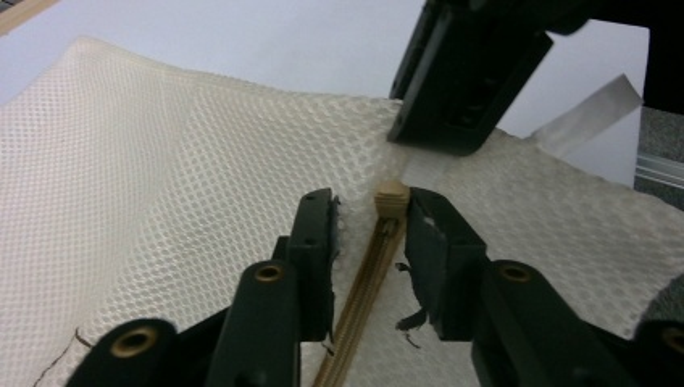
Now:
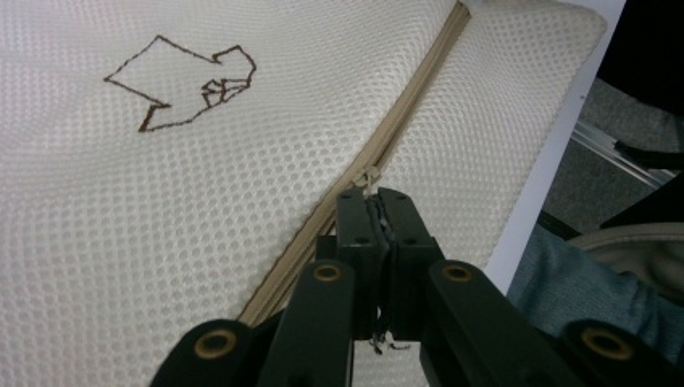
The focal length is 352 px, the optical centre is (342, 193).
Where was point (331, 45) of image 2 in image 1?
hidden
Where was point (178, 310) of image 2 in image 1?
out of view
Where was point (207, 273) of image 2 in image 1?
out of view
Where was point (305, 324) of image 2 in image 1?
on the gripper
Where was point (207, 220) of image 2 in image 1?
out of view
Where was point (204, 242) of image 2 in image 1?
out of view
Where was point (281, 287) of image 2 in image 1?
out of view
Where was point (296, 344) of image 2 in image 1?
on the gripper
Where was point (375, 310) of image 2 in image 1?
on the gripper
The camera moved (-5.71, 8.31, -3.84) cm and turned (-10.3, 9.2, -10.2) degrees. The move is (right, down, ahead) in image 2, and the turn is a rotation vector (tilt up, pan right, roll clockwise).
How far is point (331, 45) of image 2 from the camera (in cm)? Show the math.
In image 1: hidden, so can't triangulate
Estimated depth ≈ 18.0 cm
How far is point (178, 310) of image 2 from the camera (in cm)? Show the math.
In image 1: out of view, so can't triangulate
Estimated depth ≈ 11.3 cm
